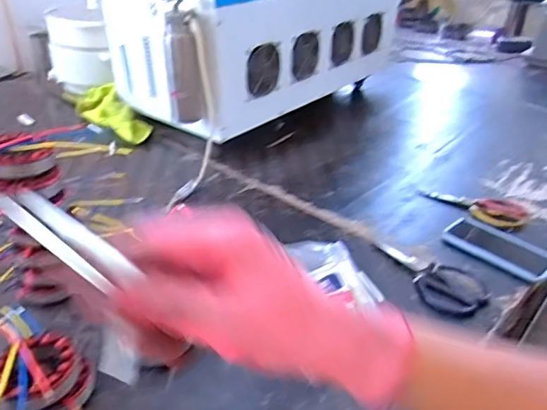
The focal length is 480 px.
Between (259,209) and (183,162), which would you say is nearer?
(259,209)

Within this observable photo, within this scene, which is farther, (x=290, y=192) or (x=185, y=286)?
(x=290, y=192)

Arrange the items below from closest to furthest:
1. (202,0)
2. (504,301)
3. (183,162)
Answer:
(504,301)
(202,0)
(183,162)

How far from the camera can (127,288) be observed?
8.72 inches

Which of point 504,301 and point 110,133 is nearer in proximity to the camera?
point 504,301

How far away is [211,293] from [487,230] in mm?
753

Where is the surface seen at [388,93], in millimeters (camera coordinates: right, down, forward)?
(367, -355, 1529)

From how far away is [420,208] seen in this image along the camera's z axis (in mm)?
937

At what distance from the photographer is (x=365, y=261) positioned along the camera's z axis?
76.1cm

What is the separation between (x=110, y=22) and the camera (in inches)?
43.81

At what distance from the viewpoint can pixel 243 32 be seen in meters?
0.964

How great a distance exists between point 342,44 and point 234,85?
1.392 ft

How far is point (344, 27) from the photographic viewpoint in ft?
4.106

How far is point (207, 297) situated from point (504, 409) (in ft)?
0.578

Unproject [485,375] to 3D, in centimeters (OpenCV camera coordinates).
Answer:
(11.8, 9.5, 26.8)

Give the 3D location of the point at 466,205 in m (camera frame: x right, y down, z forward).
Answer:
(0.365, 0.001, 0.908)

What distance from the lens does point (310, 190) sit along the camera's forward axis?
942 mm

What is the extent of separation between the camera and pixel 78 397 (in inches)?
19.97

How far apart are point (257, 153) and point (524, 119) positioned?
77.9cm

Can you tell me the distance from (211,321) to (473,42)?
2.100m

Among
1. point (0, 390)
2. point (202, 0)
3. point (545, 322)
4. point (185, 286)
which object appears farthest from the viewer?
point (545, 322)

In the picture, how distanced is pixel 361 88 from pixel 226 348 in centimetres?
135.6

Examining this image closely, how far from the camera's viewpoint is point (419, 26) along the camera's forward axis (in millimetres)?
2188
